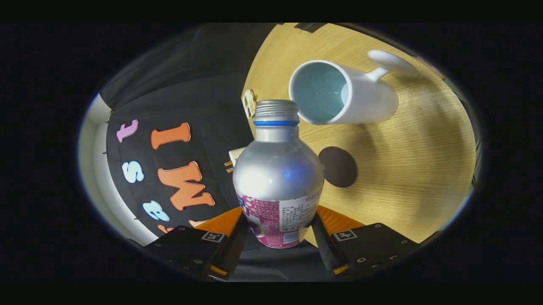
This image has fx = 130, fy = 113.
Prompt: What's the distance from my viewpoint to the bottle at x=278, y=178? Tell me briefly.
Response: Close to 72 mm.

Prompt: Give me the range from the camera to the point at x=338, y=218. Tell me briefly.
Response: Approximately 93 mm.

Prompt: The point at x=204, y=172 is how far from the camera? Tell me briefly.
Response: Looks like 592 mm.

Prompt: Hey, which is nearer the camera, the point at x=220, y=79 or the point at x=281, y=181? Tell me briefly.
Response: The closer one is the point at x=281, y=181.

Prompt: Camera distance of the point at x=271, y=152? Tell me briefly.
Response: 76 mm, roughly.

